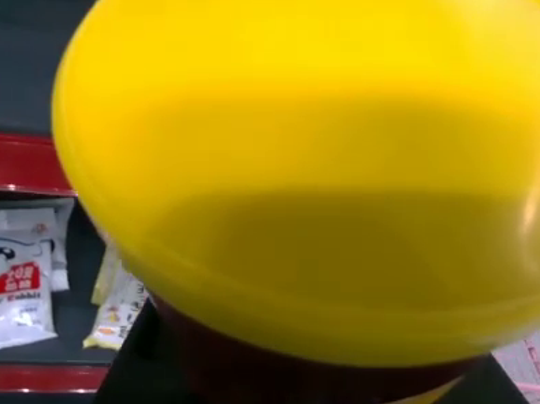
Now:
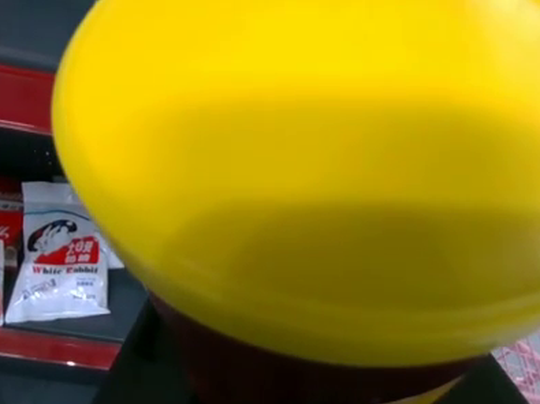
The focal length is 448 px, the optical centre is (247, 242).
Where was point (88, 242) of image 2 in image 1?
[27, 267]
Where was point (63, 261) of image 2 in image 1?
[3, 289]
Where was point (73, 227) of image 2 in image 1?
[11, 254]
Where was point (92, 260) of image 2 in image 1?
[33, 285]
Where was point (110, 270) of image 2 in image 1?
[53, 294]
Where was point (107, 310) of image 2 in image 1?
[54, 334]
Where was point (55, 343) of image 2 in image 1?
[5, 372]
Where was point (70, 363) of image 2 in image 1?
[25, 391]
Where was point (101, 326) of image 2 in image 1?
[52, 351]
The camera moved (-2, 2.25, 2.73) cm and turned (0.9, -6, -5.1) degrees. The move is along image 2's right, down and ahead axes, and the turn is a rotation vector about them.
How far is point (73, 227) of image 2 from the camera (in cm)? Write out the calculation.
Match in image 1: (11, 254)
Lens distortion: small
Without the rotation = (11, 254) rotated by (-0.9, 6, 5.1) degrees = (67, 242)
Shift in y = 242 - 227 = 15 px
Pixels from centre = 242 - 242 = 0 px
Depth = (focal length * move down - pixels from centre * move ahead) / shift = (448 * 2.25 - 0 * 2.73) / 15 = (1008 - 0) / 15 = 1008 / 15 = 67.2 cm
